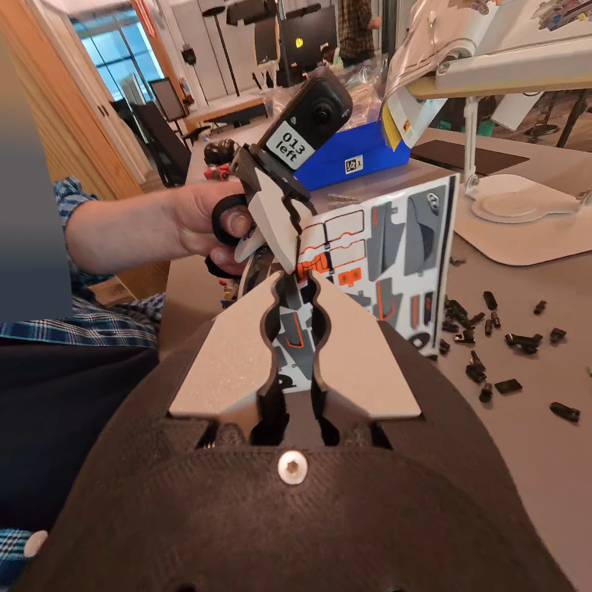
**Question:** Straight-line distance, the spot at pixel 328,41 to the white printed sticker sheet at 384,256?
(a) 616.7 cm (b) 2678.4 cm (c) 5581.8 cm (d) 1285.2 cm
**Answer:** a

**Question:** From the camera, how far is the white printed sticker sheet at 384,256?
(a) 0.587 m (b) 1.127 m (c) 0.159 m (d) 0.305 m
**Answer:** c

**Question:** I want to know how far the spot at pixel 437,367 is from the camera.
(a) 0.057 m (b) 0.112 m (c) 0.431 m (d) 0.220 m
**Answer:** d

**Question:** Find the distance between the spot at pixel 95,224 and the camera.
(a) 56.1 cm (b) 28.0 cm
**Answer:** b

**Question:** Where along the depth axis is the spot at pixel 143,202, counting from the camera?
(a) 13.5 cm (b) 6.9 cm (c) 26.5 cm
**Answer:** c

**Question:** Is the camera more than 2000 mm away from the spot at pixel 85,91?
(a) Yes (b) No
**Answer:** a

